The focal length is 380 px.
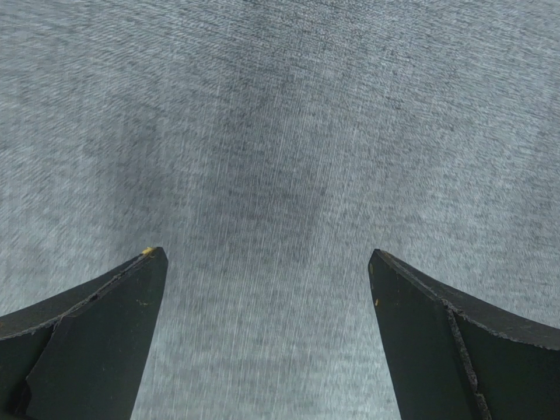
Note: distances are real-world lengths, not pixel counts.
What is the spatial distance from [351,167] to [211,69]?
80mm

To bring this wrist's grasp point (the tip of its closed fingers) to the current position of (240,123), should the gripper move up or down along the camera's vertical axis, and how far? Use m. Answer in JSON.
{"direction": "up", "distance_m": 0.060}

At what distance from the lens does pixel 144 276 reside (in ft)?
0.41

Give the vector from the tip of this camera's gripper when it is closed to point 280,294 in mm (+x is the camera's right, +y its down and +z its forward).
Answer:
(5, 23, 44)

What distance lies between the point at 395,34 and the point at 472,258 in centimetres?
12.8

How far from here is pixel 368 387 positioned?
0.711ft

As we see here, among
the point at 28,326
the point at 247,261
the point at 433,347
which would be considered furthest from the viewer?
the point at 247,261

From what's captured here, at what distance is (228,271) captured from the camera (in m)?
0.18

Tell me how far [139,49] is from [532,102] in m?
0.20

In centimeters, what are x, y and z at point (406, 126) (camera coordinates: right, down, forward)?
(6.3, -4.2, 19.2)

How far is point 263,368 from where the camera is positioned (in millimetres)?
199

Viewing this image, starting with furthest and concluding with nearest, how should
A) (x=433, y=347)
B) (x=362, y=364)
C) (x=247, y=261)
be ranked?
(x=362, y=364) > (x=247, y=261) > (x=433, y=347)

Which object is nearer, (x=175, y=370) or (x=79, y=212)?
(x=79, y=212)

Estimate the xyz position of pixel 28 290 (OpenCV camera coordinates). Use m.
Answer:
(-0.113, 0.036, 0.165)

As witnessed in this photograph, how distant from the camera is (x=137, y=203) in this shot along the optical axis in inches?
6.64

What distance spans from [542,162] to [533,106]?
3.2 cm

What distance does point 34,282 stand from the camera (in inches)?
6.48

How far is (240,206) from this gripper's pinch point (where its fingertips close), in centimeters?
4.0

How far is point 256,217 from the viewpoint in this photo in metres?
0.18

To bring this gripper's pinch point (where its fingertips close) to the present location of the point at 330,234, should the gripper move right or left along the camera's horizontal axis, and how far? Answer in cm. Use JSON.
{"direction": "right", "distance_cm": 3.1}

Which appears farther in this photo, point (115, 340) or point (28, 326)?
point (115, 340)

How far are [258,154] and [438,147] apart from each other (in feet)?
0.31

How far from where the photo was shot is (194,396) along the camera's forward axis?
0.19 meters

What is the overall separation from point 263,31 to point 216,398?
182 mm

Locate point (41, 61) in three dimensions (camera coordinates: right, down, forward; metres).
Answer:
(-0.097, -0.060, 0.150)

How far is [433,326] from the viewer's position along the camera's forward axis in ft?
0.31

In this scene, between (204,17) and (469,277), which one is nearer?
(204,17)
